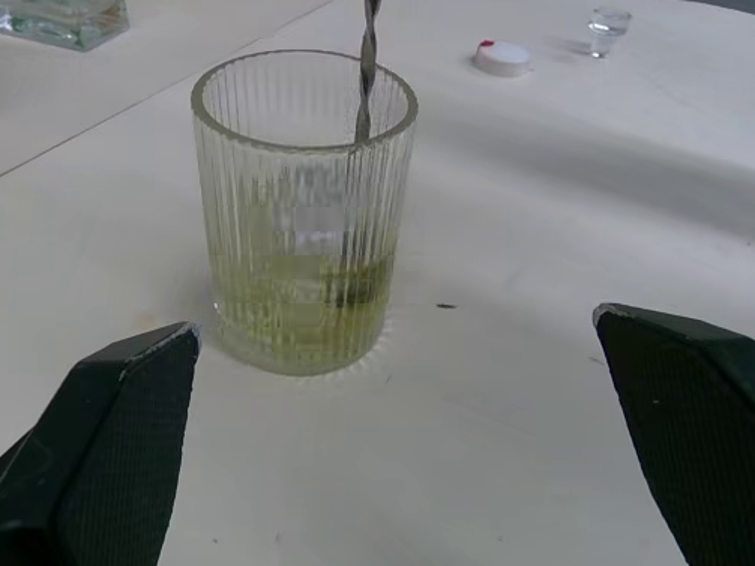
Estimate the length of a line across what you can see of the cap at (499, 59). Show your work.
Physical span ≈ 3.9 cm
Edge pixels: (472, 57), (528, 62)
Span in the image = √((528 − 472)² + (62 − 57)²) = 56 px
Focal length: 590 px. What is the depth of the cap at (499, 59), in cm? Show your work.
Depth = focal length × physical span ÷ span in the image = 590 × 3.9 ÷ 56 = 41.1 cm
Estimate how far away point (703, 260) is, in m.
0.278
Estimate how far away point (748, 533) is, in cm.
6.6
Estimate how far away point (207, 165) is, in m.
0.179
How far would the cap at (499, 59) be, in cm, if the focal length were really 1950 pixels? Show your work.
Depth = focal length × physical span ÷ span in the image = 1950 × 3.9 ÷ 56 = 135.8 cm
